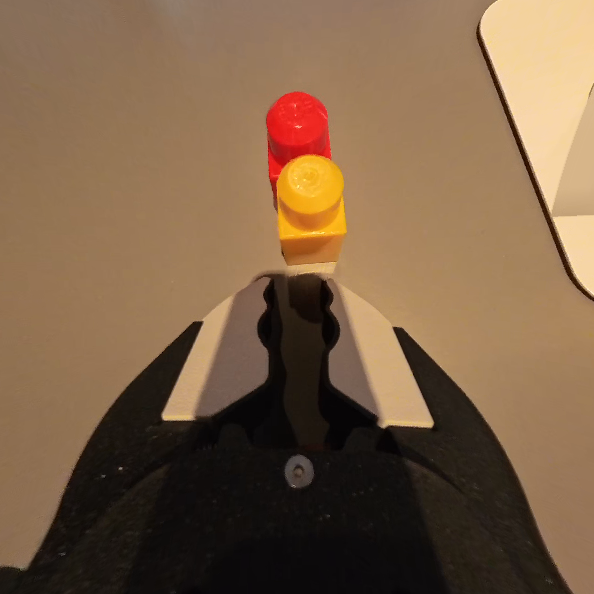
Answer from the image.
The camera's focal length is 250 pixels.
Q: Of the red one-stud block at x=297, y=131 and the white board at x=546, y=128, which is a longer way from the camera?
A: white board
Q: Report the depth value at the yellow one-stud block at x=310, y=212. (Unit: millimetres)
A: 100
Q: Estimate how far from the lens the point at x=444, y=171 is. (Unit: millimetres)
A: 158
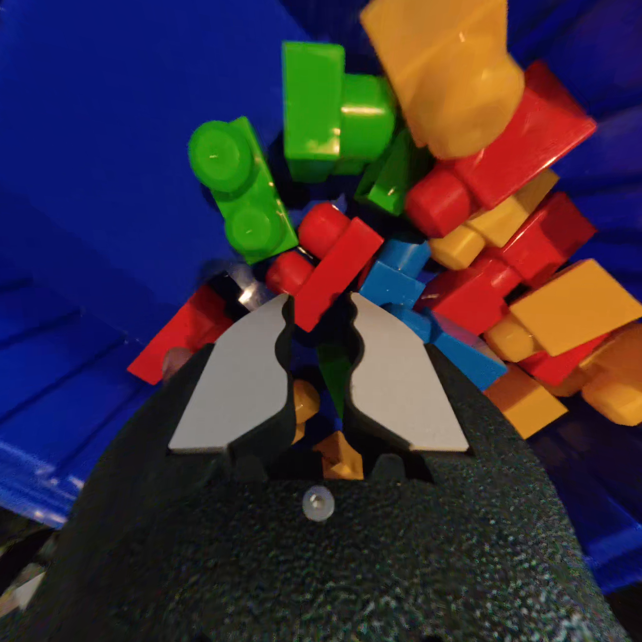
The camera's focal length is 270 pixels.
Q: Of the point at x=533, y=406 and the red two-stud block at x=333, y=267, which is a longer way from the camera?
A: point at x=533, y=406
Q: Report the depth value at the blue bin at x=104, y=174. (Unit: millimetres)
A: 154
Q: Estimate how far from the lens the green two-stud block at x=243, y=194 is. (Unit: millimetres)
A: 135
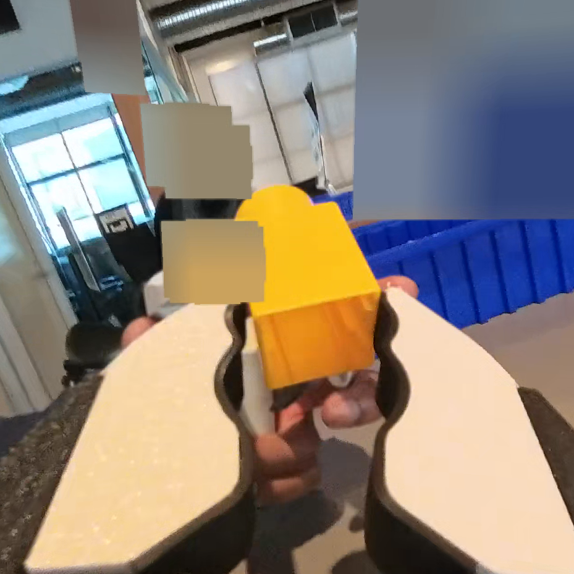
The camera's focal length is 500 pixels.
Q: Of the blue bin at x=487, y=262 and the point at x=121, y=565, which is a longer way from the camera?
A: blue bin at x=487, y=262
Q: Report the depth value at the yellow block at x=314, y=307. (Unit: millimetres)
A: 118
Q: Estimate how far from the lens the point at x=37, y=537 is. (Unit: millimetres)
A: 65
